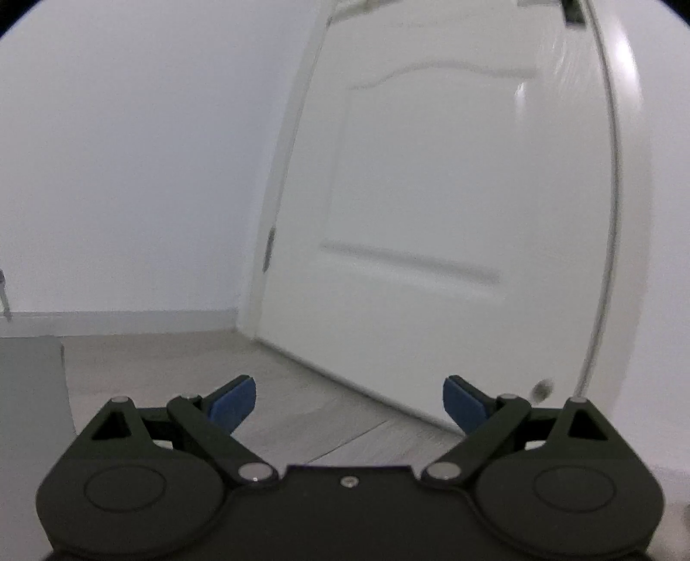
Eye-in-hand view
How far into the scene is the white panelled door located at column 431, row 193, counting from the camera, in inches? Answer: approx. 24.0 in
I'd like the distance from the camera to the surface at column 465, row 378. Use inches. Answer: approx. 22.0 in
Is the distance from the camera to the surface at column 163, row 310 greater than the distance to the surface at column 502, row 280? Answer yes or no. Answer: yes
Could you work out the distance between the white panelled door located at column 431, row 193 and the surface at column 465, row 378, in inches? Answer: approx. 14.2 in
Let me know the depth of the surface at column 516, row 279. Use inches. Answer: approx. 20.1 in
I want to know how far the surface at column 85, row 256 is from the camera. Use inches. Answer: approx. 23.7 in
